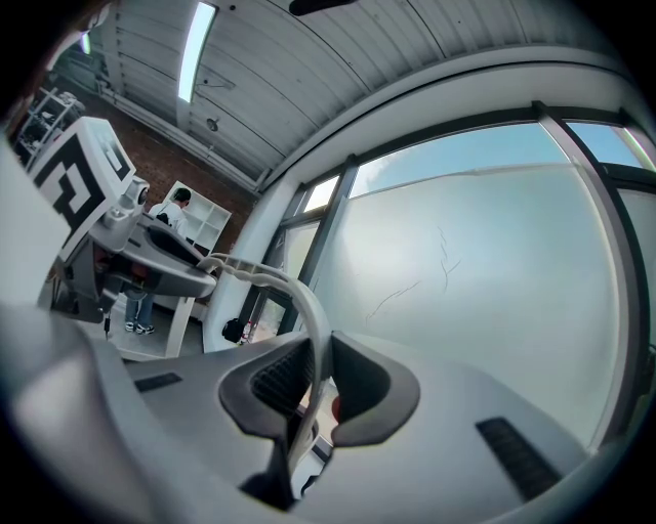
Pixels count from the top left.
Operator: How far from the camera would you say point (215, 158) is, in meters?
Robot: 1.745 meters, roughly.
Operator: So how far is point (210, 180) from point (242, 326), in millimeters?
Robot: Just about 2341 millimeters.
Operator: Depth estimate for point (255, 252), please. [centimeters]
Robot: 167.0 centimeters from the camera.
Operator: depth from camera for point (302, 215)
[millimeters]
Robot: 1552 millimeters from the camera.
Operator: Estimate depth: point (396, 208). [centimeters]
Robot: It's about 86.8 centimeters away.
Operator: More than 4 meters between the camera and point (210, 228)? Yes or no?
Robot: No.
